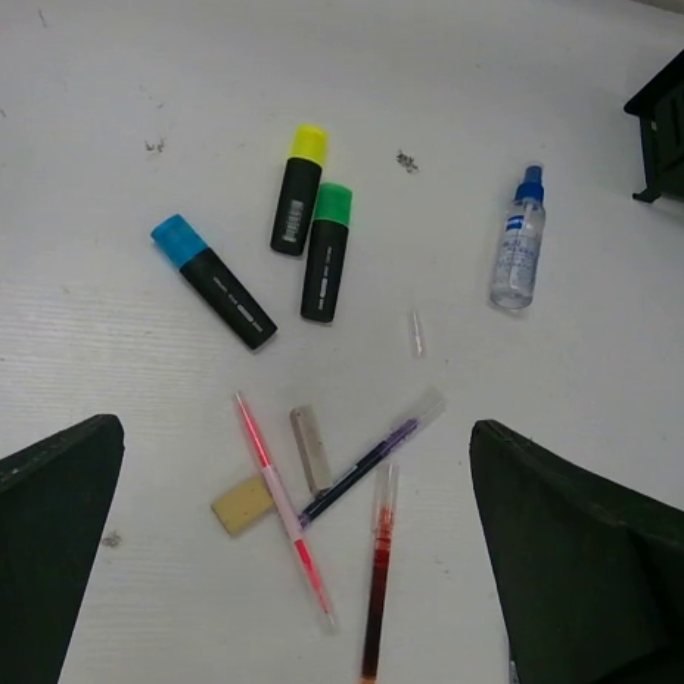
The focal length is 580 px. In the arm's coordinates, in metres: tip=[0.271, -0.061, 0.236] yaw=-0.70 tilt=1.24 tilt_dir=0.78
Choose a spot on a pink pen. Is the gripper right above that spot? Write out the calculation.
Pink pen: at (271, 479)
Spot straight below the gripper: (211, 505)
Error right in the image ≈ 0.036 m
Error up in the image ≈ 0.017 m
Image right, in the arm's axes = (cos(yaw), sin(yaw)) = (cos(-0.70), sin(-0.70)) = (0.765, -0.644)
Image up, in the arm's axes = (-sin(yaw), cos(yaw)) = (0.644, 0.765)
Move = error right × image right + error up × image up = 0.036 × (0.765, -0.644) + 0.017 × (0.644, 0.765) = (0.038, -0.010) m
New position = tip + move = (0.271, -0.061) + (0.038, -0.010) = (0.309, -0.071) m
Length of the move = √(0.038² + (-0.010)²) = 0.039 m
Lined up (within 0.02 m)? 0.039 ≥ 0.02, so no
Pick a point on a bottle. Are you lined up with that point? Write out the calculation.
Bottle: at (518, 254)
Spot straight below the gripper: (211, 505)
Error right in the image ≈ 0.213 m
Error up in the image ≈ 0.189 m
Image right, in the arm's axes = (cos(yaw), sin(yaw)) = (cos(-0.70), sin(-0.70)) = (0.765, -0.644)
Image up, in the arm's axes = (-sin(yaw), cos(yaw)) = (0.644, 0.765)
Move = error right × image right + error up × image up = 0.213 × (0.765, -0.644) + 0.189 × (0.644, 0.765) = (0.285, 0.007) m
New position = tip + move = (0.271, -0.061) + (0.285, 0.007) = (0.556, -0.054) m
Length of the move = √(0.285² + 0.007²) = 0.285 m
Lined up (within 0.02 m)? 0.285 ≥ 0.02, so no
